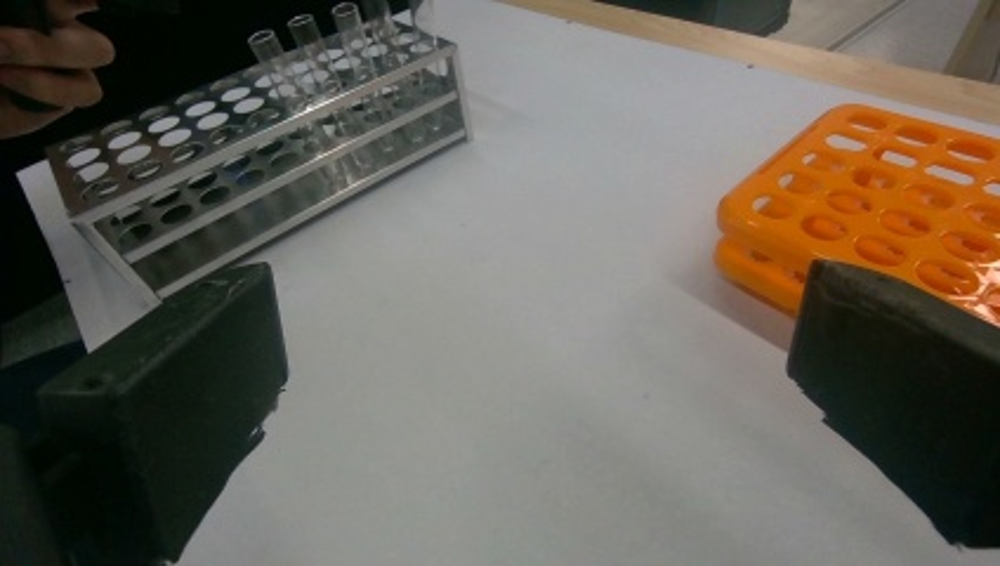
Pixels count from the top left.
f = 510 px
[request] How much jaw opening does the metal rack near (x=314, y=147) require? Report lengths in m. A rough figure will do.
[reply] Around 0.11 metres.
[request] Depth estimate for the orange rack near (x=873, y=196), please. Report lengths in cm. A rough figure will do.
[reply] Around 22 centimetres.
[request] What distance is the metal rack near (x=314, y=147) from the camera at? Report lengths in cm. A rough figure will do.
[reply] Around 33 centimetres.
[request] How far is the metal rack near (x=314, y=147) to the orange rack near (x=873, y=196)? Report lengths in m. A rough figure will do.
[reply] Around 0.31 metres.
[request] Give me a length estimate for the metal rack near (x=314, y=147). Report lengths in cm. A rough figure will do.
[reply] Around 24 centimetres.
